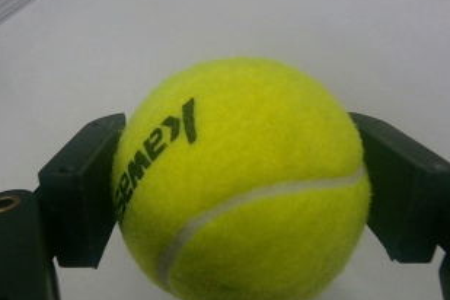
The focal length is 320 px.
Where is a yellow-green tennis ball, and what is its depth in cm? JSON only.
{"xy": [242, 188], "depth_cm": 6.1}
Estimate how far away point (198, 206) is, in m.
0.063
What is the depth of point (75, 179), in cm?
6.9
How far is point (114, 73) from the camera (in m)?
0.236
